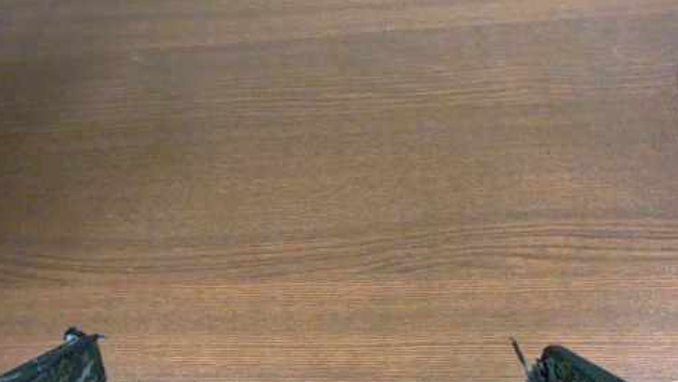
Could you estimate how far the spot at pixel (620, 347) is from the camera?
360 millimeters.

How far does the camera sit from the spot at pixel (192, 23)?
537 millimeters.

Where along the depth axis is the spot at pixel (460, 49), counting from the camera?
495 millimeters.

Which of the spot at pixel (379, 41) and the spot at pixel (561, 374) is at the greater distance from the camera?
The spot at pixel (379, 41).

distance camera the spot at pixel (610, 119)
448 millimeters.

